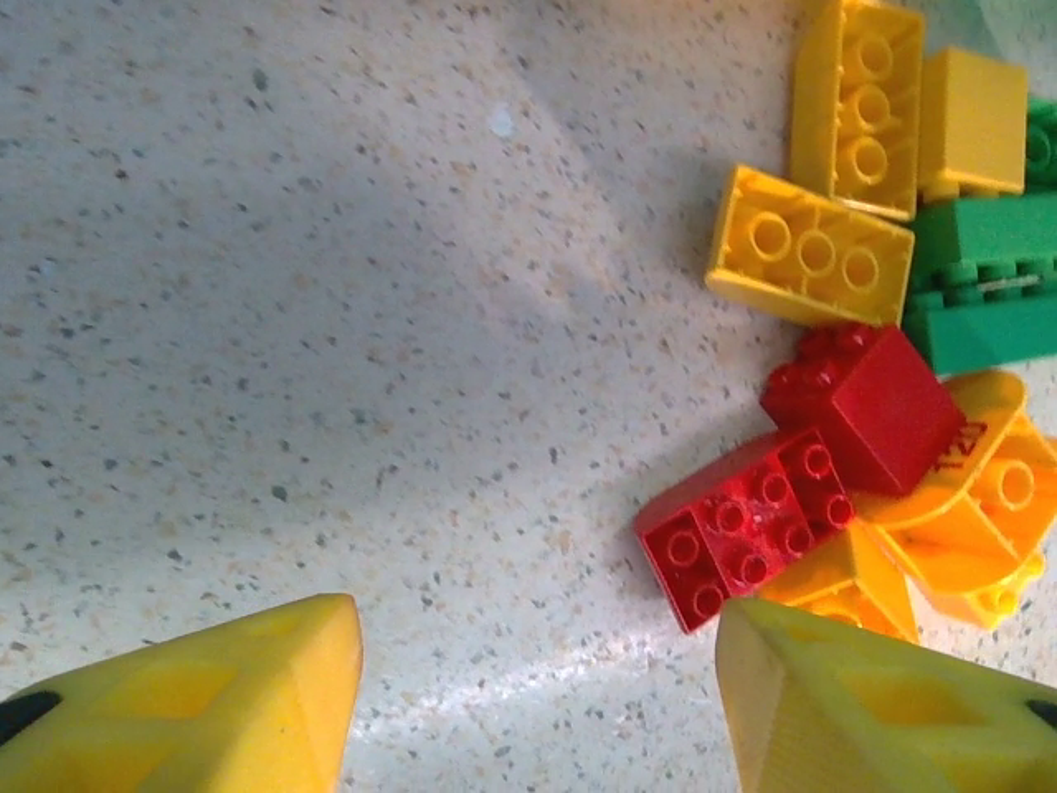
**How wide is the red lego at pixel 856,384, so I know how far to open the claw (centimeters)?**
around 5.0 centimeters

**Give me the depth of the red lego at pixel 856,384. (Unit: centimeters)**
around 17.4 centimeters

